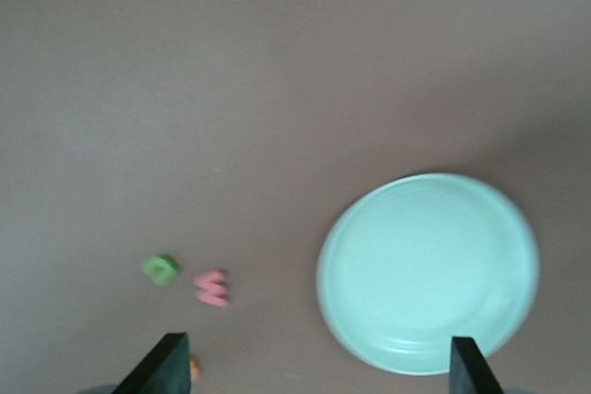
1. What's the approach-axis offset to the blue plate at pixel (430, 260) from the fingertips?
That'd be 25.6 cm.
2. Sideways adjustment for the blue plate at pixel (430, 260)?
Something like 8.8 cm to the right.
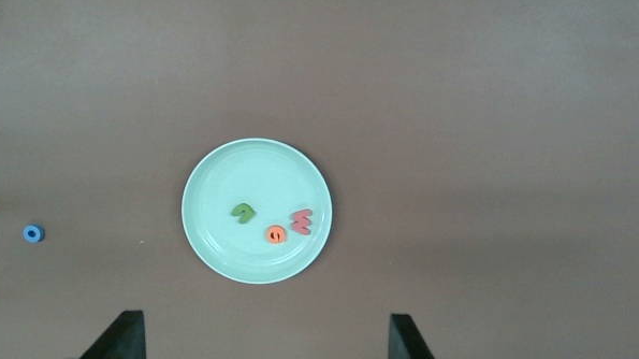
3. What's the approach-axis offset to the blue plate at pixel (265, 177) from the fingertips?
That'd be 39.9 cm.
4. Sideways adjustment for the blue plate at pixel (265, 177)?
Something like 2.9 cm to the left.
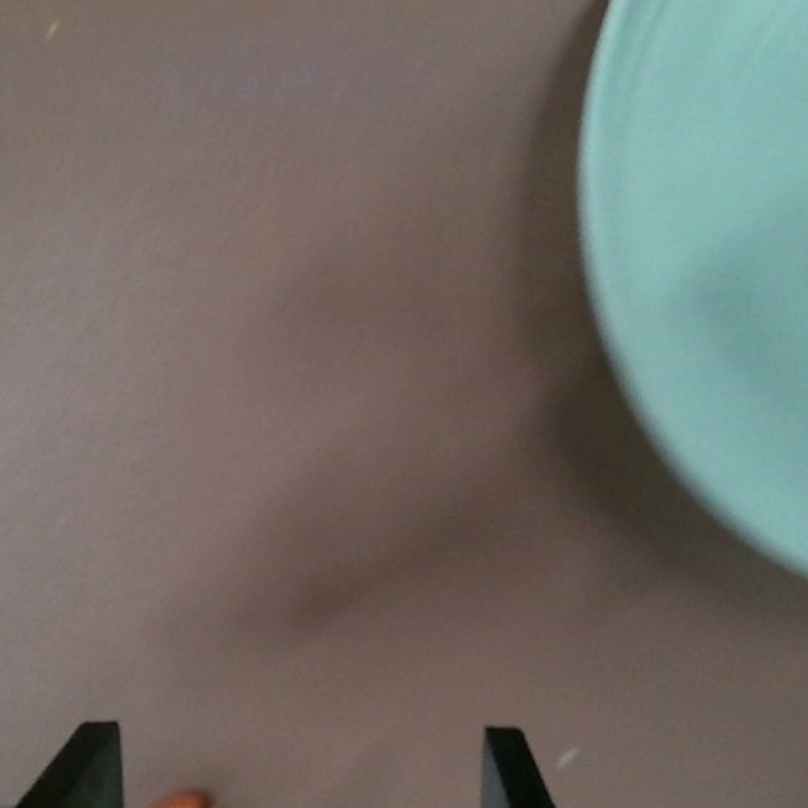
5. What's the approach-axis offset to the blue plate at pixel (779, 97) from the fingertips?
That'd be 4.0 cm.
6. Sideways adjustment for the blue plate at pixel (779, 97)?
Something like 10.9 cm to the right.
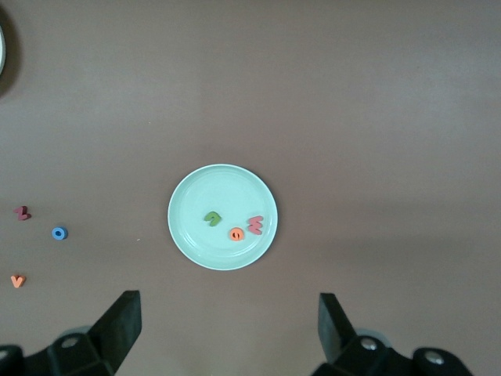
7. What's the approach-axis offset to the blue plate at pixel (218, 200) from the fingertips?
That'd be 39.9 cm.
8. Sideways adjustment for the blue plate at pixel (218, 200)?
Something like 4.9 cm to the left.
